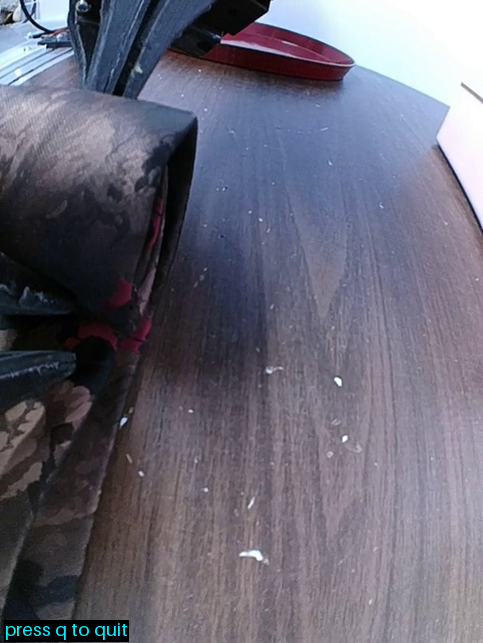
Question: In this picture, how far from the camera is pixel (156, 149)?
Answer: 0.067 m

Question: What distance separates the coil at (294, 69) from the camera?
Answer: 0.308 m

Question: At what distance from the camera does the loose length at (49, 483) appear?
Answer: 0.075 m

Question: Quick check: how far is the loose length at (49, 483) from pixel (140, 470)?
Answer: 0.027 m

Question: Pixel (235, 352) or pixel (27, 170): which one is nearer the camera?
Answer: pixel (27, 170)

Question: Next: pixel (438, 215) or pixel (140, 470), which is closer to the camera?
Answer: pixel (140, 470)

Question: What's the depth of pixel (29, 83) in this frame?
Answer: 0.221 m

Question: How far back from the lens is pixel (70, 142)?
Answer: 0.061 m

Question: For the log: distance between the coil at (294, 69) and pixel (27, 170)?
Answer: 0.374 m

